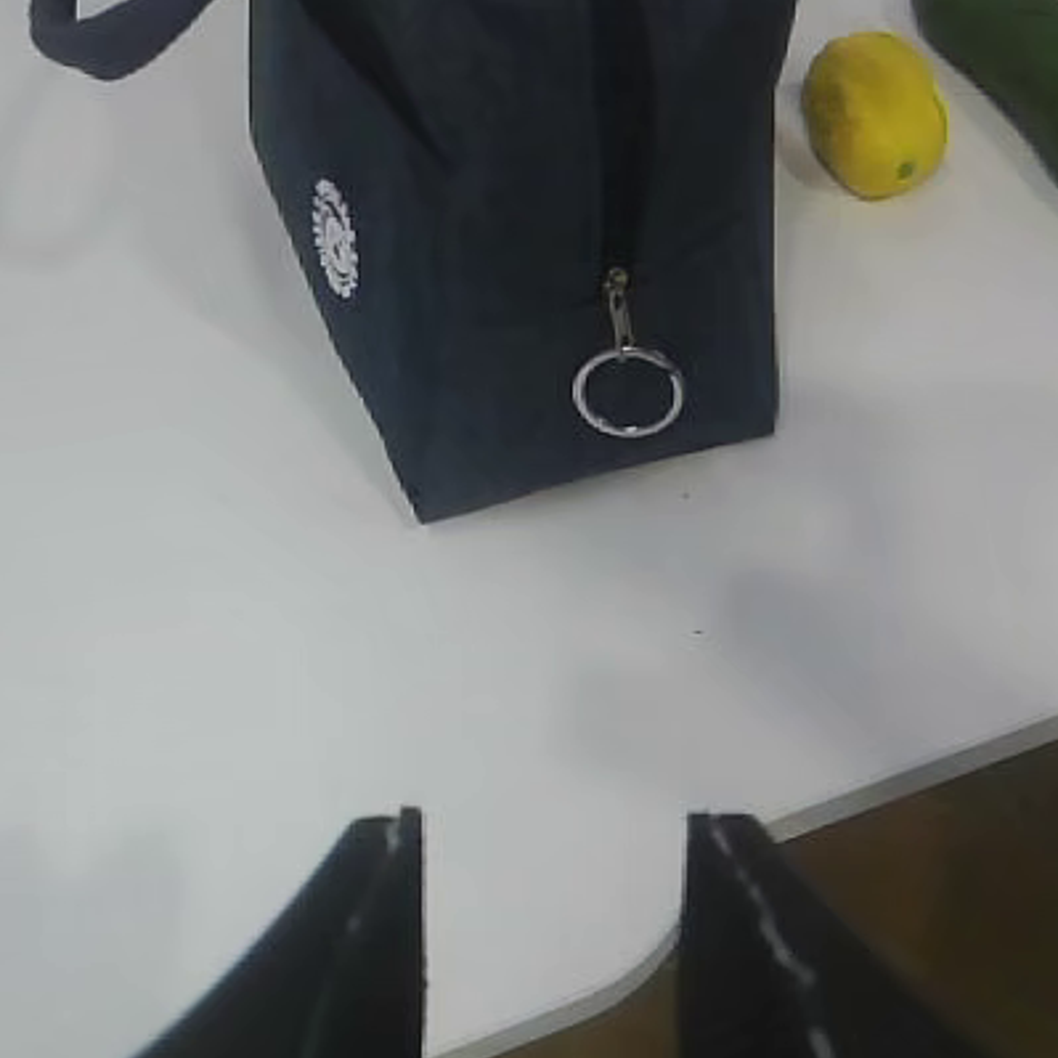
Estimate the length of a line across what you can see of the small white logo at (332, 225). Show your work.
True size ≈ 4.0 cm
Edges: (326, 178), (343, 299)
Size in the image = sqrt((343 - 326)^2 + (299 - 178)^2) = 122 px
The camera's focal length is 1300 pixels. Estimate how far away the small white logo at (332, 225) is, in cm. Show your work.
Distance from the camera = focal length * true size / size in the image = 1300 * 4.0 / 122 = 42.6 cm
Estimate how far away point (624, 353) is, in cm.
41.0
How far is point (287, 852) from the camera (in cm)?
39.2
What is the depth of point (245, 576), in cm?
45.1
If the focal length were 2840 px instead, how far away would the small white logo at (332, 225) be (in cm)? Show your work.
Distance from the camera = focal length * true size / size in the image = 2840 * 4.0 / 122 = 93.1 cm
